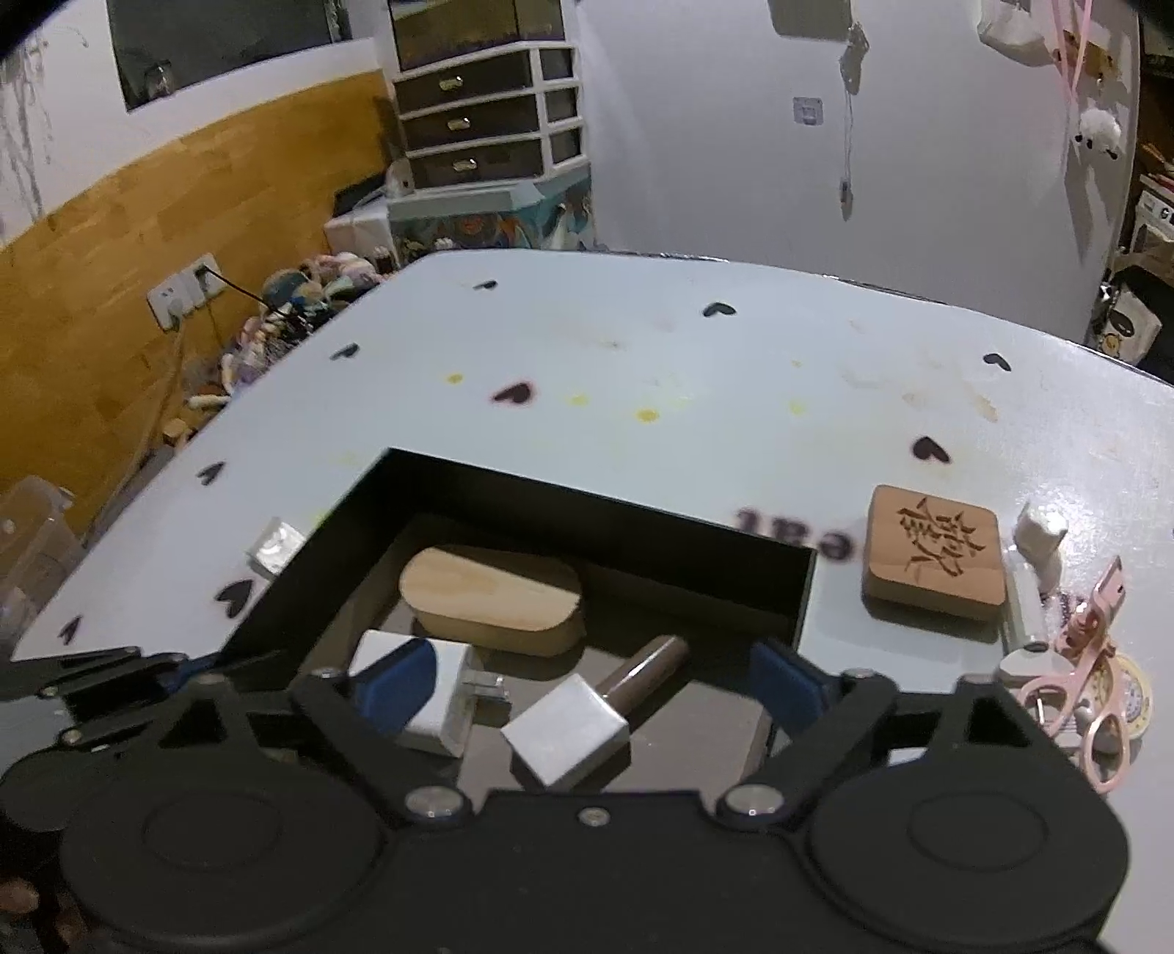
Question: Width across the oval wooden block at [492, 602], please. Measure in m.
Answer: About 0.045 m, judging by the image.

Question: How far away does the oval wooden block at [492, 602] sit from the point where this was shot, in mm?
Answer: Somewhere near 231 mm.

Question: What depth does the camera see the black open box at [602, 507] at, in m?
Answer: 0.212 m, roughly.

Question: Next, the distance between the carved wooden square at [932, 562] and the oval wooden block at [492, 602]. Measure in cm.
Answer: I get 20.6 cm.

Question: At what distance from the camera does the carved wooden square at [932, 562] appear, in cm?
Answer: It's about 22.5 cm away.

